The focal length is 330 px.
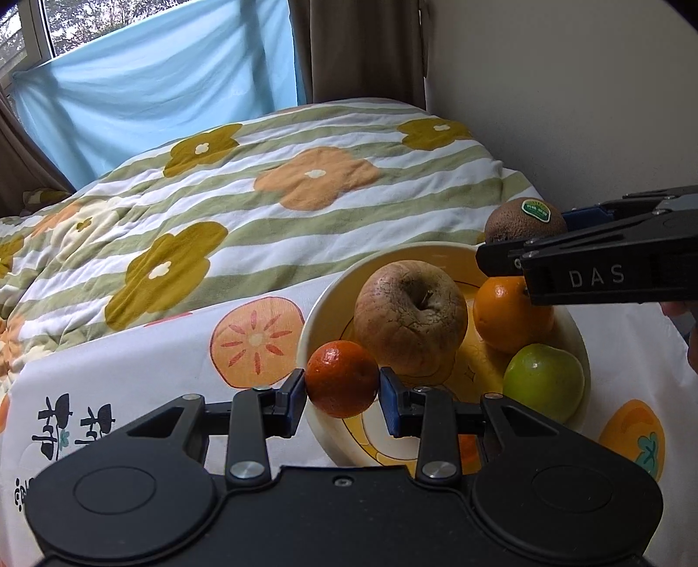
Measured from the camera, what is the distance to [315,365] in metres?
0.139

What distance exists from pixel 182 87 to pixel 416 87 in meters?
0.978

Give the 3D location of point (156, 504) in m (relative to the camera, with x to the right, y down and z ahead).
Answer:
(-0.035, 0.038, 0.045)

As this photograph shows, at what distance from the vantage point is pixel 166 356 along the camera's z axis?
244 millimetres

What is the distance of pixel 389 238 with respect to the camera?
56.8 cm

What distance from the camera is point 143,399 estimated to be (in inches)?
8.65

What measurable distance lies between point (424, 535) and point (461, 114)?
4.160 ft

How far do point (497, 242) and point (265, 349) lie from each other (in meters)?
0.178

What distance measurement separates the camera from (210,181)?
2.478 feet

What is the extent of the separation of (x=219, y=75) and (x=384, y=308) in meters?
1.391

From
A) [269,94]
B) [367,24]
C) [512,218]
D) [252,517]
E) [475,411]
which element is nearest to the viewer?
[252,517]

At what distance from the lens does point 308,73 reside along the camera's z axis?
3.558ft

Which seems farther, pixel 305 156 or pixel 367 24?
pixel 367 24

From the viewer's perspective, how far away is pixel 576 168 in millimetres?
632

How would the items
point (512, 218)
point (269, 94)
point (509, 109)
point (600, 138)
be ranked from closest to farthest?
point (512, 218) < point (600, 138) < point (509, 109) < point (269, 94)

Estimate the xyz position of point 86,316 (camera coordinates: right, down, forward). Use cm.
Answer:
(-53.9, 3.0, 52.6)

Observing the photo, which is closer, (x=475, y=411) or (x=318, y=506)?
(x=318, y=506)

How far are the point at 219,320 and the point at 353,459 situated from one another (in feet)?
0.548

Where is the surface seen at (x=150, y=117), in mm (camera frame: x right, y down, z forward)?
(-827, -792, 1046)

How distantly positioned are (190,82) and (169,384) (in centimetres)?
134.9

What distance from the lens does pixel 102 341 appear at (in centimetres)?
26.1

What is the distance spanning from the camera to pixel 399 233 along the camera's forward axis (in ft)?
1.869

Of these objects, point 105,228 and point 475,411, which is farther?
point 105,228
